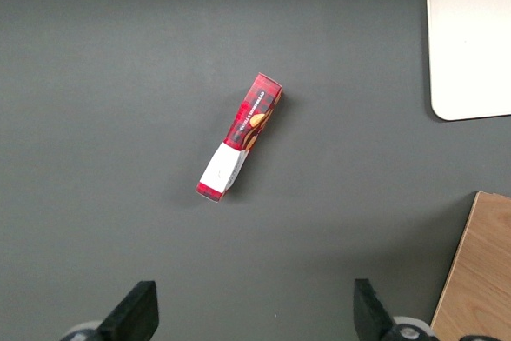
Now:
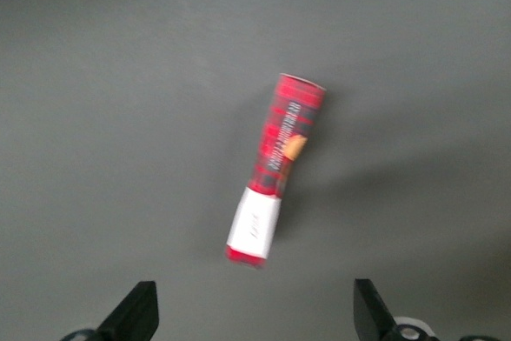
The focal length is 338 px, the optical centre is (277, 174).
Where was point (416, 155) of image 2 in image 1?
[342, 154]
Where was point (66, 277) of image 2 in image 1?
[65, 200]
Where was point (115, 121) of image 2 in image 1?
[138, 88]
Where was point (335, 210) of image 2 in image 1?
[281, 184]
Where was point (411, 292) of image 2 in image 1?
[326, 259]
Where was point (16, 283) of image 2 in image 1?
[24, 197]
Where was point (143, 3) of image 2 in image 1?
[179, 15]
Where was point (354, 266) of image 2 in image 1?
[287, 230]
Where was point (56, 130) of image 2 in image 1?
[94, 85]
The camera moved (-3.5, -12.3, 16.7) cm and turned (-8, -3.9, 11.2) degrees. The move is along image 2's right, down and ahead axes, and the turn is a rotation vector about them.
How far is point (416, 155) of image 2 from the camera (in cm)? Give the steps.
In image 1: (342, 154)
Lens distortion: small
Without the rotation = (342, 154) rotated by (8, 3.9, -11.2) degrees = (358, 90)
Disparity in y = 90 − 155 = -65 px
Pixels from centre = 90 − 174 = -84 px
Depth = (focal length × move down − pixels from centre × move ahead) ÷ disparity = (338 × (-12.3) − (-84) × 16.7) ÷ (-65) = (-4157.4 − (-1402.8)) ÷ (-65) = -2754.6 ÷ (-65) = 42.4 cm
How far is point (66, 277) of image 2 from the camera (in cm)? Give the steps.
In image 1: (65, 200)
Lens distortion: small
Without the rotation = (65, 200) rotated by (8, 3.9, -11.2) degrees = (101, 190)
Disparity in y = 190 − 277 = -87 px
Pixels from centre = 190 − 174 = 16 px
Depth = (focal length × move down − pixels from centre × move ahead) ÷ disparity = (338 × (-12.3) − 16 × 16.7) ÷ (-87) = (-4157.4 − 267.2) ÷ (-87) = -4424.6 ÷ (-87) = 50.9 cm
